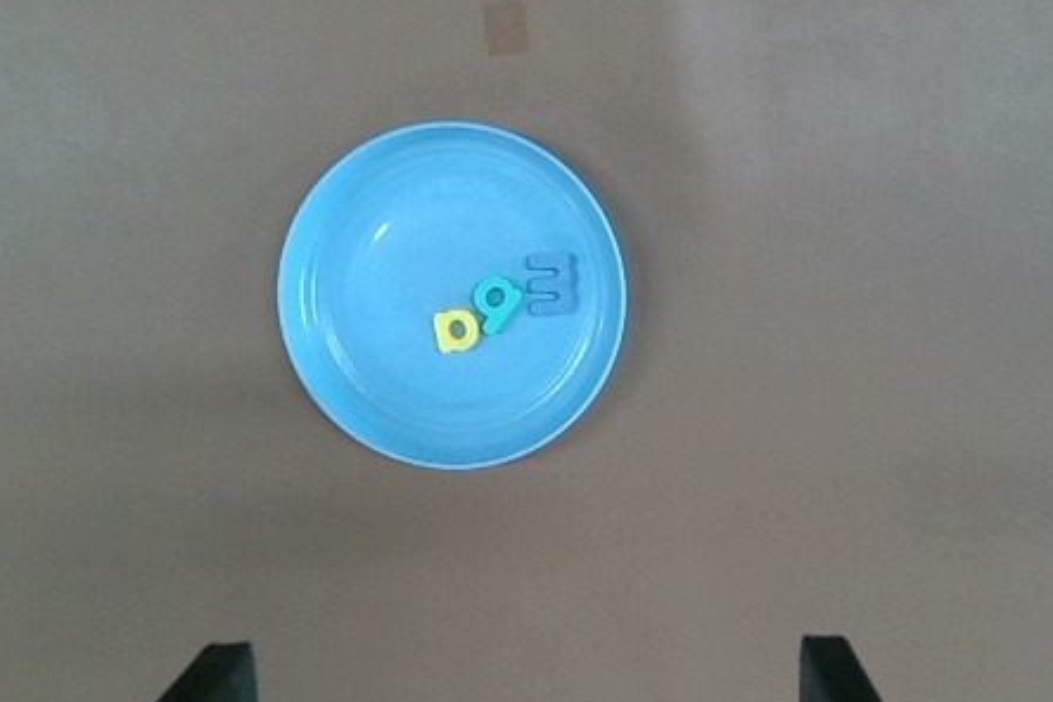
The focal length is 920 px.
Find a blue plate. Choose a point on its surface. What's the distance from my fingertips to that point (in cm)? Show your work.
Where the fingertips would meet: at (533, 656), depth ≈ 16.4 cm
Blue plate: at (444, 209), depth ≈ 53.6 cm
Ahead = object depth − fingertip depth = 53.6 − 16.4 = 37.2 cm
Right of the fingertips ≈ -7.5 cm
Down from the fingertips ≈ -12.0 cm
Distance = √(ahead² + right² + down²) = √(37.2² + (-7.5)² + (-12.0)²) = 39.8 cm
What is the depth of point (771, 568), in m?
0.563
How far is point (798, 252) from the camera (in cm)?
54.1
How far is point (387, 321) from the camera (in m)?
0.542
